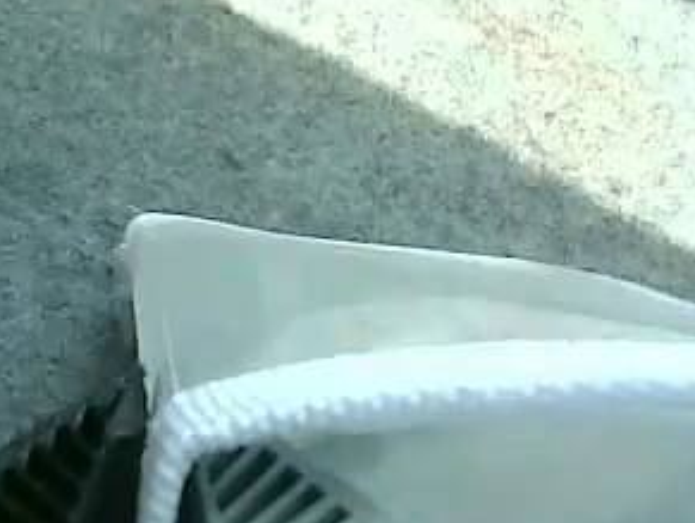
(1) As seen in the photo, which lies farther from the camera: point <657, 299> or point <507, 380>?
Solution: point <657, 299>
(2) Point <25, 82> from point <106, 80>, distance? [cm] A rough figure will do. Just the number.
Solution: 3
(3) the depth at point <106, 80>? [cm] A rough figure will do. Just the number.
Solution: 34
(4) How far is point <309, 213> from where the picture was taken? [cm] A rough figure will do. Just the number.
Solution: 35
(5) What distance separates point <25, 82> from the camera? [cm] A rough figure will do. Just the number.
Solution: 34
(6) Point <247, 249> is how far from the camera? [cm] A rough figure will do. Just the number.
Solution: 33
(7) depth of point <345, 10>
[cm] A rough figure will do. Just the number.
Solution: 37
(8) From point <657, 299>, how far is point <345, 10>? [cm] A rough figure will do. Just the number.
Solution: 14
